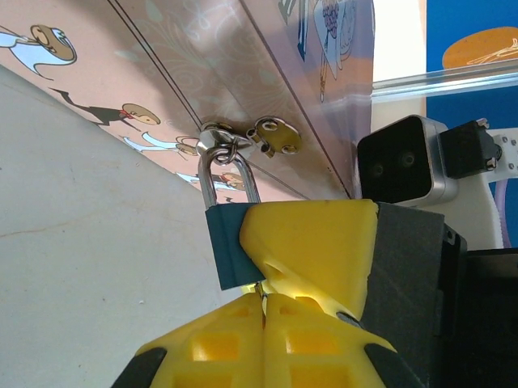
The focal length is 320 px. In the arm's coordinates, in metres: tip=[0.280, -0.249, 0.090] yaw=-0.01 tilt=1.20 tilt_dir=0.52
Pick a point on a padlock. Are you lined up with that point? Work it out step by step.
Padlock: pixel (238, 271)
Spot straight below the gripper: (264, 311)
Error right in the image ≈ -0.005 m
Error up in the image ≈ 0.013 m
Image right, in the arm's axes = (cos(yaw), sin(yaw)) = (cos(-0.01), sin(-0.01)) = (1.000, -0.010)
Image up, in the arm's axes = (-sin(yaw), cos(yaw)) = (0.010, 1.000)
Move = error right × image right + error up × image up = -0.005 × (1.000, -0.010) + 0.013 × (0.010, 1.000) = (-0.005, 0.013) m
Goal = tip + move = (0.280, -0.249) + (-0.005, 0.013) = (0.275, -0.236) m
Length of the move = √((-0.005)² + 0.013²) = 0.014 m
Lined up (within 0.02 m)? 0.014 < 0.02, so yes
